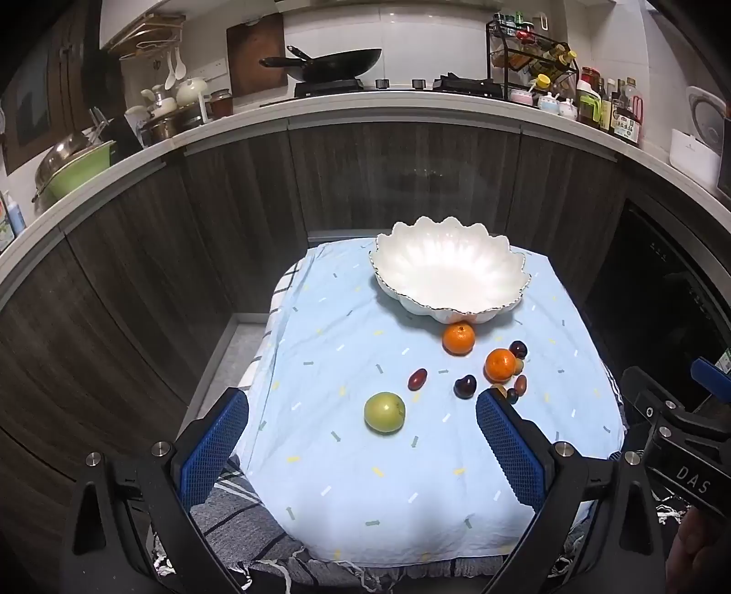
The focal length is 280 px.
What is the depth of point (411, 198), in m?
0.70
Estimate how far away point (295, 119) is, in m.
0.57
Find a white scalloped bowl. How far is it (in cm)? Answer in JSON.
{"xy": [448, 273], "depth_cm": 53.4}
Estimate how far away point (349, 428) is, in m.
0.33
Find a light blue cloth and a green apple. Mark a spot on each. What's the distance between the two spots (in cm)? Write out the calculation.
Light blue cloth: pixel (346, 465), depth: about 29.0 cm
Green apple: pixel (384, 411), depth: about 30.1 cm
Offset in the image plane: about 7.8 cm
Depth offset = 30.1 - 29.0 = 1.1 cm
Total distance = sqrt(offset in the image plane^2 + depth offset^2) = sqrt(7.8^2 + 1.1^2) = 7.9 cm
